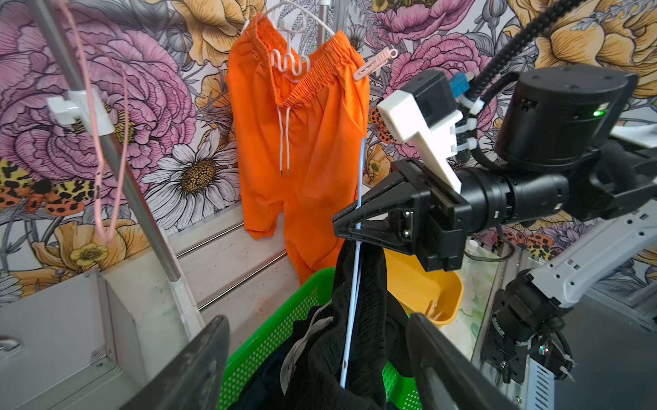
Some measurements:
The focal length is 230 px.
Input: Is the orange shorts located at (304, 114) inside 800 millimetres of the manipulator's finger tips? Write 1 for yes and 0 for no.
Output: 1
